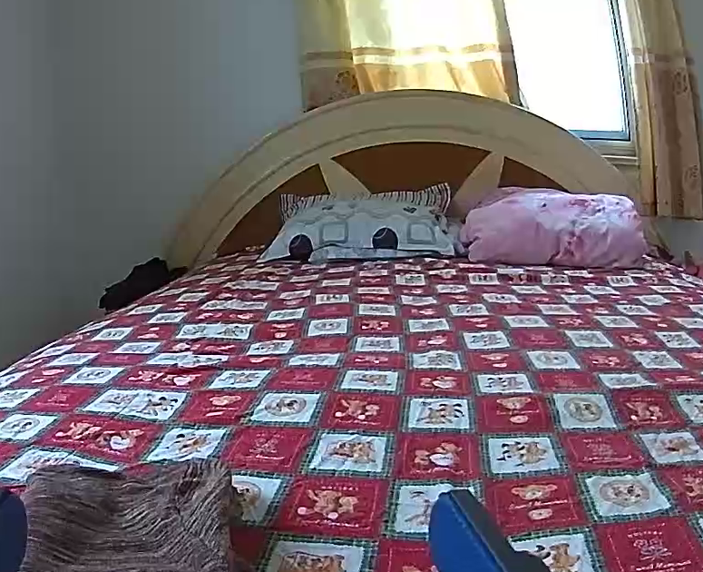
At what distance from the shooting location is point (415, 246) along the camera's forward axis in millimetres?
1677

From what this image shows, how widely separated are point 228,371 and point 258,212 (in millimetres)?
1298

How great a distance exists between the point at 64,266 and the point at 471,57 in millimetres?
1793

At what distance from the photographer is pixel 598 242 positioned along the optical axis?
148.9cm

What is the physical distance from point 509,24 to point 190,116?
1.267 meters

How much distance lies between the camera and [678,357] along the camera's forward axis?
81.3 cm

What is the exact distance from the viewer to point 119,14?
1.989 m

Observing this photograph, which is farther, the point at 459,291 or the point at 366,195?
the point at 366,195

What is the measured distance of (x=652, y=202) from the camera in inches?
71.15

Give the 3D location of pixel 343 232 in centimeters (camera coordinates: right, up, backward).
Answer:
(-2.3, 16.4, -173.3)

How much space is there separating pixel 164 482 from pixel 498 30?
6.252 feet

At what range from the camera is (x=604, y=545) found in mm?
382

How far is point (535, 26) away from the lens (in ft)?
6.179

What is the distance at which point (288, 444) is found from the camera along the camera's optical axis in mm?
592

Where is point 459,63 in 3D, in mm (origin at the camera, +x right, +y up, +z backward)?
(423, 806, -1906)

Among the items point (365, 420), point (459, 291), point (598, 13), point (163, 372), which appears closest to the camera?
point (365, 420)

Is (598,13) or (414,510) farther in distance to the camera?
(598,13)

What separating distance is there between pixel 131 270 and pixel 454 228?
128.6 cm

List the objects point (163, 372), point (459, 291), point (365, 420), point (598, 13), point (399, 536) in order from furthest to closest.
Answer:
point (598, 13), point (459, 291), point (163, 372), point (365, 420), point (399, 536)

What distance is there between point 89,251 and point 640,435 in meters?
2.174

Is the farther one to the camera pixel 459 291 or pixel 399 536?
pixel 459 291

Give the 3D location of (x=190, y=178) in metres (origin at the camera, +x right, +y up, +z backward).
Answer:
(-0.613, 0.428, -2.091)

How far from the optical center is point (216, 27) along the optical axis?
1979 mm
